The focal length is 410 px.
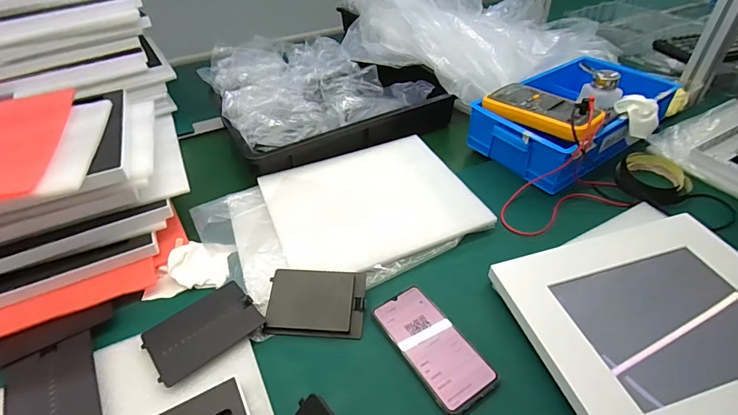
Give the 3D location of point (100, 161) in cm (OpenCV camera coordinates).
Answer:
(-33.5, -5.8, 50.8)

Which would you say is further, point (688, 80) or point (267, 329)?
point (688, 80)

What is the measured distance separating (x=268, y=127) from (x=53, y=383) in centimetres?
44.1

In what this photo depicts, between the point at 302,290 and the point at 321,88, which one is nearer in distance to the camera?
the point at 302,290

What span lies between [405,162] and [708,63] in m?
0.621

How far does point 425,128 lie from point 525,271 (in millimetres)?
376

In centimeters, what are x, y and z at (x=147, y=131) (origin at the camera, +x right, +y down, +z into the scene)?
(-32.9, -11.4, 60.4)

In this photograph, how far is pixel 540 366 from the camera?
1.417 ft

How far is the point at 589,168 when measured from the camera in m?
0.680

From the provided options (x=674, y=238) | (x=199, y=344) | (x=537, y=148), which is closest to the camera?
(x=199, y=344)

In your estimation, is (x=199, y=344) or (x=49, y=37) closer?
(x=199, y=344)

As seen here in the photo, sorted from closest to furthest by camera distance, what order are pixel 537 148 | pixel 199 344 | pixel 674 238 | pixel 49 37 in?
1. pixel 199 344
2. pixel 674 238
3. pixel 537 148
4. pixel 49 37

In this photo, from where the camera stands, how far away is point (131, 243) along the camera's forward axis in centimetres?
54.9

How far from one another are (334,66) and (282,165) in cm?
26.1

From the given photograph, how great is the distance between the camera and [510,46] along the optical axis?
794mm

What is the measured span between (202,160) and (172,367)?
52.2cm

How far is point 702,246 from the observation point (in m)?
0.512

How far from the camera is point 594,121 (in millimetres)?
601

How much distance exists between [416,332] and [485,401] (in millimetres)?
100

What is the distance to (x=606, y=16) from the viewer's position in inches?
48.66

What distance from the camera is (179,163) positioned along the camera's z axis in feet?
1.988

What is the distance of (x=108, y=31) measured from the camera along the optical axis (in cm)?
75.8

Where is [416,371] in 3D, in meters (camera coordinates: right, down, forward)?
(0.051, 0.177, 0.439)
